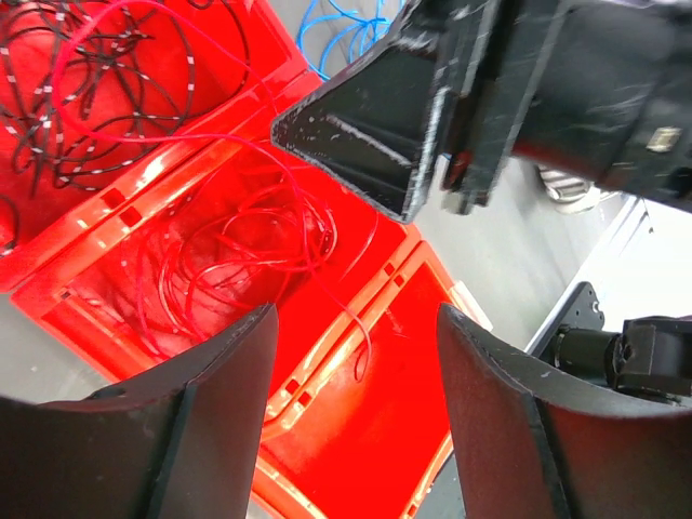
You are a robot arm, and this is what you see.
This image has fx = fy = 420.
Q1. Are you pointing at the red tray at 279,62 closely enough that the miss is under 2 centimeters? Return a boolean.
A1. False

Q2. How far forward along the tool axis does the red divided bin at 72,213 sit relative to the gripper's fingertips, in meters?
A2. 0.038

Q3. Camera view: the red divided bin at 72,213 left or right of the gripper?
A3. left

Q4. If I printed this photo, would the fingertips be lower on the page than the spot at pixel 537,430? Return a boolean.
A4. False

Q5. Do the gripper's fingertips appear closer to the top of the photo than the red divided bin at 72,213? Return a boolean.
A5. False

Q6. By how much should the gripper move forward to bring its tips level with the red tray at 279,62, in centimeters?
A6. 14.4

